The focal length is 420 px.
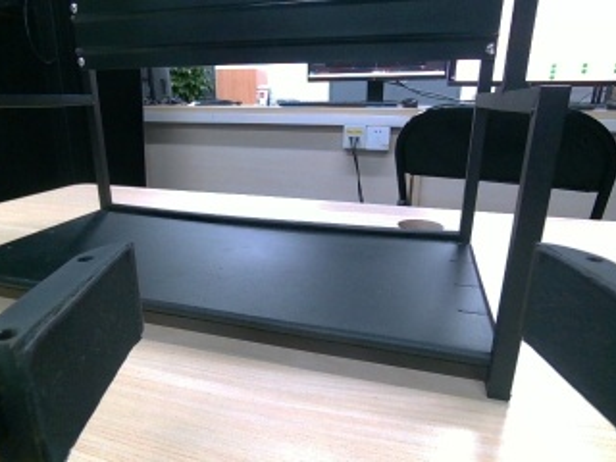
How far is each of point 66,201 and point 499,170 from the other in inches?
34.96

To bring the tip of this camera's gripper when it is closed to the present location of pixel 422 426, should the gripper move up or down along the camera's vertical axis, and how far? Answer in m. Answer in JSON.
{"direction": "down", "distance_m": 0.087}

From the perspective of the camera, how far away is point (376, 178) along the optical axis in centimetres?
162.9

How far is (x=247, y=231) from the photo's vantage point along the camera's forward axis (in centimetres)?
45.3

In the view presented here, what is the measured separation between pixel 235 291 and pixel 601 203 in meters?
0.975

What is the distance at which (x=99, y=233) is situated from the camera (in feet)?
1.474

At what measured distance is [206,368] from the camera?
0.782 ft

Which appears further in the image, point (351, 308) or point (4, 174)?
point (4, 174)

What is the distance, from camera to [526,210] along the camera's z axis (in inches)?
7.64

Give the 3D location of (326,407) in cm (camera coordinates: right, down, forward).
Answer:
(0.9, 9.0, 21.4)

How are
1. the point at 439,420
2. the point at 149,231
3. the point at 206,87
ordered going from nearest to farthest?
the point at 439,420
the point at 149,231
the point at 206,87

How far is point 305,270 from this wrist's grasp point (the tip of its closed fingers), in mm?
247

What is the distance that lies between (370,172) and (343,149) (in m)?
0.137

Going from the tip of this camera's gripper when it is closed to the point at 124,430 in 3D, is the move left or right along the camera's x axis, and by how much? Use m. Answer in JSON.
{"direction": "left", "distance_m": 0.092}

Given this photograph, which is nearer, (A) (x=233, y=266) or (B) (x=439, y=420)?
(B) (x=439, y=420)

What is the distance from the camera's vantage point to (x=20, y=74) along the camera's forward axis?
1.339 metres

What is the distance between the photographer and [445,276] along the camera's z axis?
0.346 m

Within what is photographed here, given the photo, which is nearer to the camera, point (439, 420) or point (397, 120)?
point (439, 420)

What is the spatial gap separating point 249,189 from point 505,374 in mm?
1615

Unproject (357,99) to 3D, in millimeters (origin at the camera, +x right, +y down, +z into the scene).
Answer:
(251, -680, 2169)

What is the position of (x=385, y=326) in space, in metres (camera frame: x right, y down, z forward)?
(0.049, 0.061, 0.269)

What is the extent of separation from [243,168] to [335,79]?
0.609m

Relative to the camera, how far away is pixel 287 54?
38.4 centimetres

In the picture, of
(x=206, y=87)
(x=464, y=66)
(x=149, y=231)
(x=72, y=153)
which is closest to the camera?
(x=149, y=231)

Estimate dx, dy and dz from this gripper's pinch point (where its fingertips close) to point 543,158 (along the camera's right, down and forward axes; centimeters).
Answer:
(9.8, -3.8, 7.3)

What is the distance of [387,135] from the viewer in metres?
1.570

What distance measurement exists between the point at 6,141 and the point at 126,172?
0.373m
